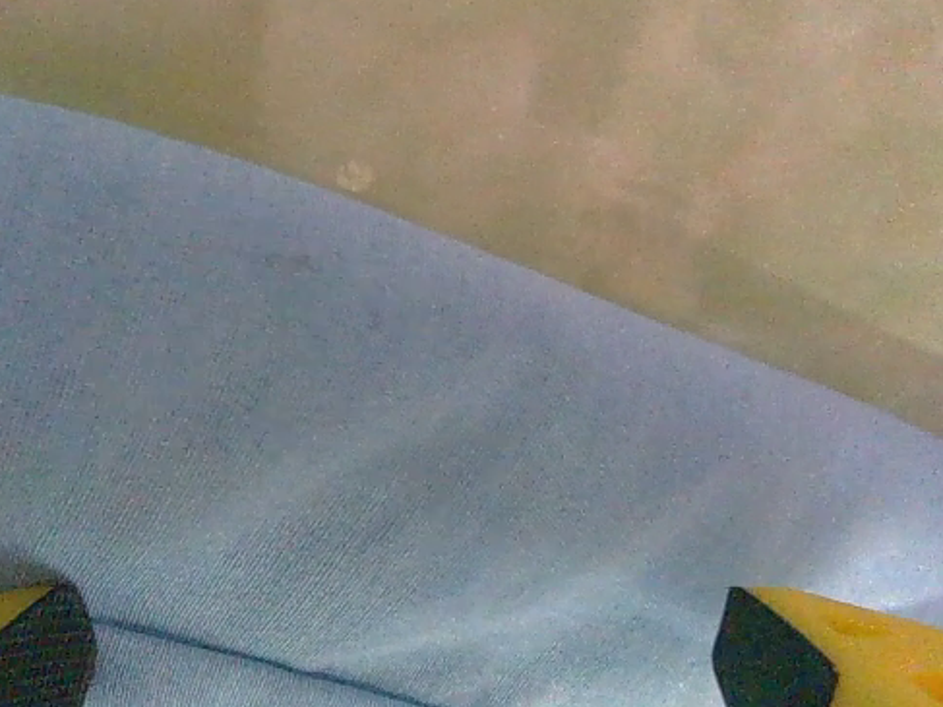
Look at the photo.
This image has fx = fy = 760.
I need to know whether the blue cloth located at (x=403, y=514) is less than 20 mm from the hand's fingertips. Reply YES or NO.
YES
